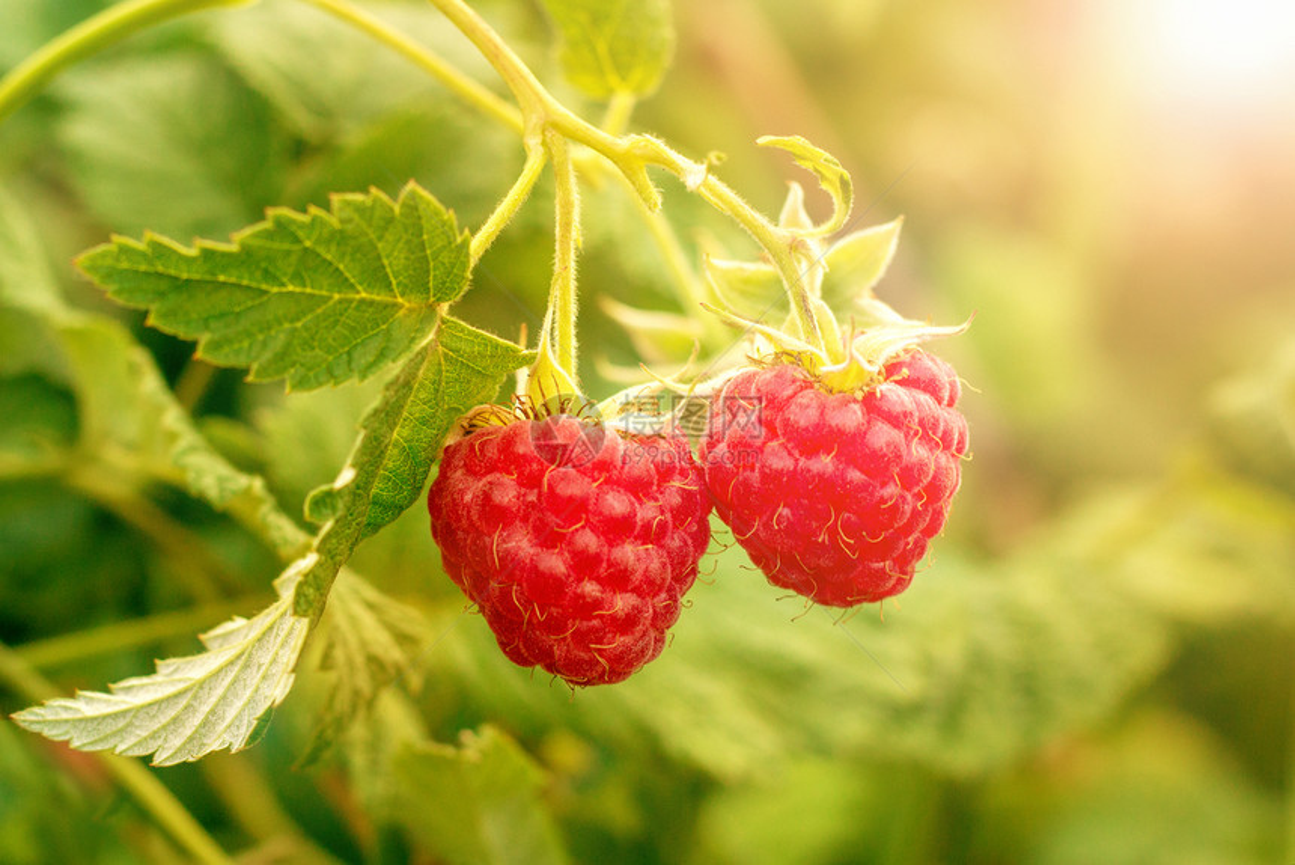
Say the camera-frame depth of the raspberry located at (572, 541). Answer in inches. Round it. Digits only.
4
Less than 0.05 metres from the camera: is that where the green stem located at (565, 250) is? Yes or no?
No
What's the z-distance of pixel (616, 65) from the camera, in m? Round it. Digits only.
0.15
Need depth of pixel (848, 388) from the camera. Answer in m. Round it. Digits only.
0.12
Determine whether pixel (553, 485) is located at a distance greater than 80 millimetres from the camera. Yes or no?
Yes
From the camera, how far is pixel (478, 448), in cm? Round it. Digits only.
11
